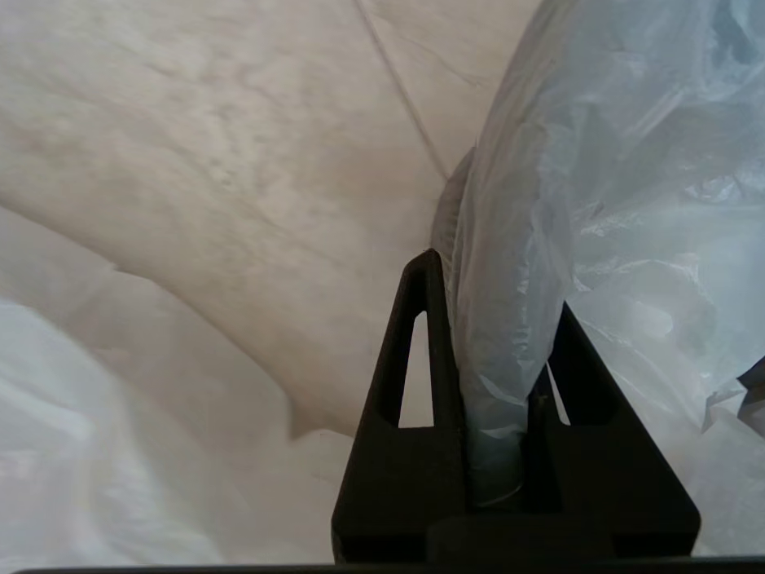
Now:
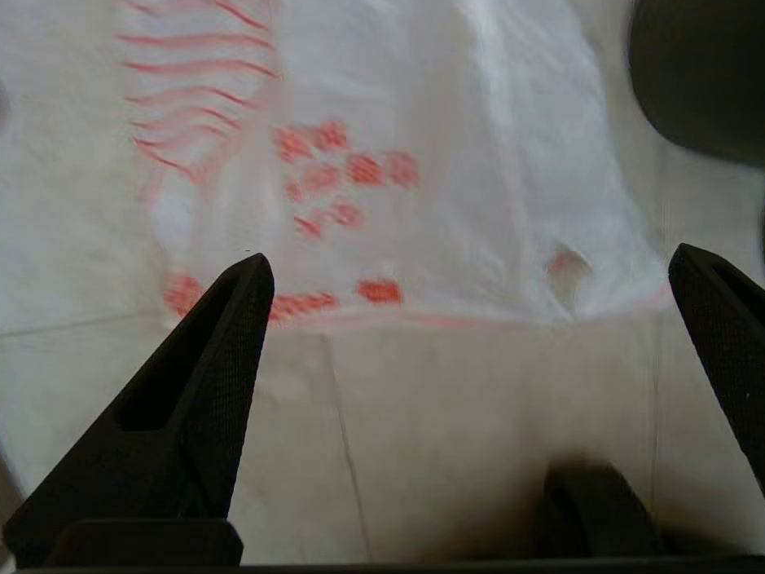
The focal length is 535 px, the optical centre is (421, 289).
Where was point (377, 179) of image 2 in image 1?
out of view
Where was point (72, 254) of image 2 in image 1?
out of view
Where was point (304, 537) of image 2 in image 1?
out of view
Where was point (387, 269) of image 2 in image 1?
out of view
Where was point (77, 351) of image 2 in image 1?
out of view
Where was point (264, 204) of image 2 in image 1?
out of view
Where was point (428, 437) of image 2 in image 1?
out of view
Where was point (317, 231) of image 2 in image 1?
out of view
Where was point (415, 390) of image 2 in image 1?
out of view
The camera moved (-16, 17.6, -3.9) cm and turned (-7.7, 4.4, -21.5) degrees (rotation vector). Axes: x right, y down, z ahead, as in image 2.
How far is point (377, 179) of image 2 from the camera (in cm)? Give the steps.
Same point in image 1: out of view, so can't triangulate
Depth by eye ≈ 36.8 cm
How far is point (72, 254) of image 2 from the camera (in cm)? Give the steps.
Same point in image 1: out of view, so can't triangulate
Depth by eye ≈ 45.0 cm
